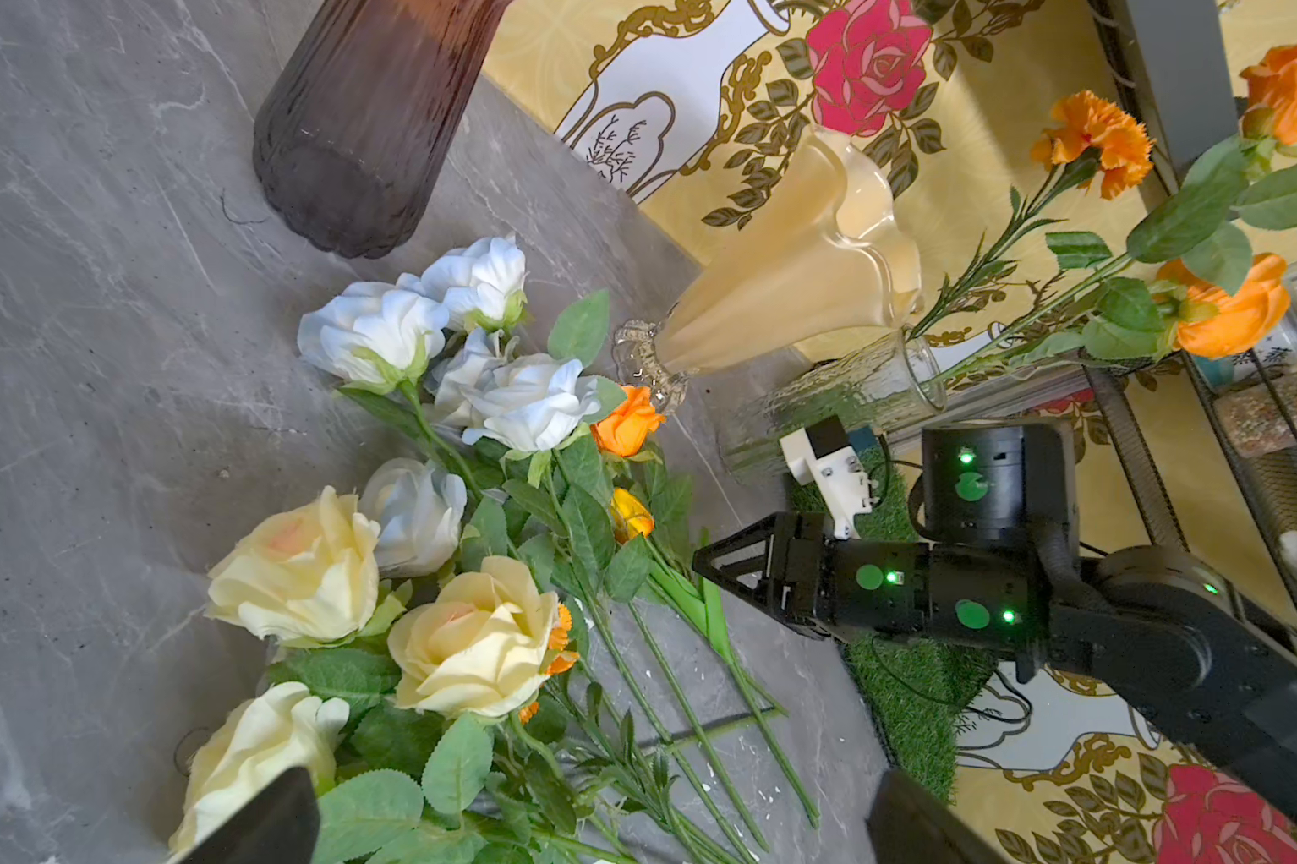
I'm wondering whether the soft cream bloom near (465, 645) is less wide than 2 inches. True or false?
False.
